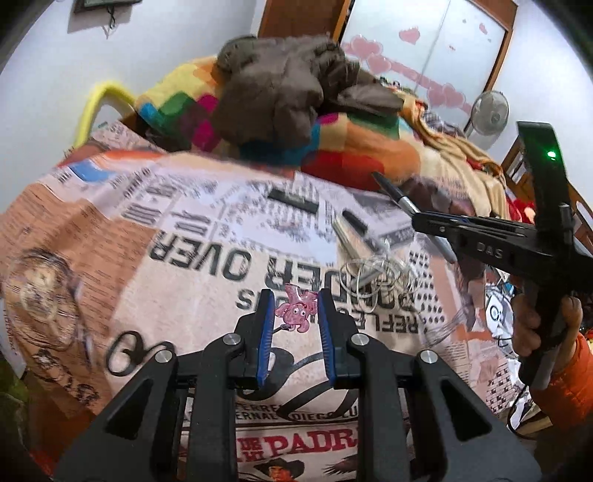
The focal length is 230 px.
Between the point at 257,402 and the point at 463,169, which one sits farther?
the point at 463,169

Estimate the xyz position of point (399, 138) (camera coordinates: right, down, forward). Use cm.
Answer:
(24.9, -24.7, 47.6)

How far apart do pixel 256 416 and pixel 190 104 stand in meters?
0.661

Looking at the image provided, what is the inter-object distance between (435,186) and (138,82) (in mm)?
1537

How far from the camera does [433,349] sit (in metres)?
0.215

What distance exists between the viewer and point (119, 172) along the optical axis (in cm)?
27.8

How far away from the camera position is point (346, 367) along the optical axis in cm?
6.8

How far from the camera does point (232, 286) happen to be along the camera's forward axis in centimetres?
22.0

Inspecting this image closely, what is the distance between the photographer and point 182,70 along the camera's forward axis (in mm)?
500

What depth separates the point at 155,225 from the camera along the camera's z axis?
24.6 centimetres

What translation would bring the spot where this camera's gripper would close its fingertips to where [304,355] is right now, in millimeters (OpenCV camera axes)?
(7, 72, 60)

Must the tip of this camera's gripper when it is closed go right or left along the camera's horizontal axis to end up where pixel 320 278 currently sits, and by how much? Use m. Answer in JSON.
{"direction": "right", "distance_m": 0.025}

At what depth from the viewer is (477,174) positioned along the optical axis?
564mm

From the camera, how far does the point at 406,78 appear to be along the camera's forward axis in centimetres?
147.3

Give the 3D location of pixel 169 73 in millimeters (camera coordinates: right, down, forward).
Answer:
(-420, -546, 506)

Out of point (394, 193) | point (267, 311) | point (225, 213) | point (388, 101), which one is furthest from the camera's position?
point (388, 101)

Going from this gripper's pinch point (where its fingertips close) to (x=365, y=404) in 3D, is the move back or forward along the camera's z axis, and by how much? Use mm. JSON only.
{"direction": "back", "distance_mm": 80}

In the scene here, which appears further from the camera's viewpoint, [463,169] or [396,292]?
[463,169]

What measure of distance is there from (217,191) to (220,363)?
285mm

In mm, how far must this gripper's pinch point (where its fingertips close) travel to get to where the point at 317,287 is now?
115

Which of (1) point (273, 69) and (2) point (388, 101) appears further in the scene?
(2) point (388, 101)

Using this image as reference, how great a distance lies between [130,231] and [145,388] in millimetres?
249

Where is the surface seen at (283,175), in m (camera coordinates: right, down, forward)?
(-0.023, -0.107, 0.366)

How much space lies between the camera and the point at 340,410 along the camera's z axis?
0.163 meters

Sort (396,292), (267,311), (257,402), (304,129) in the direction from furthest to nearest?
(304,129) > (396,292) > (257,402) > (267,311)

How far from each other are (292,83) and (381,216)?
264 millimetres

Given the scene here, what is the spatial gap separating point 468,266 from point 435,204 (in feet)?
0.527
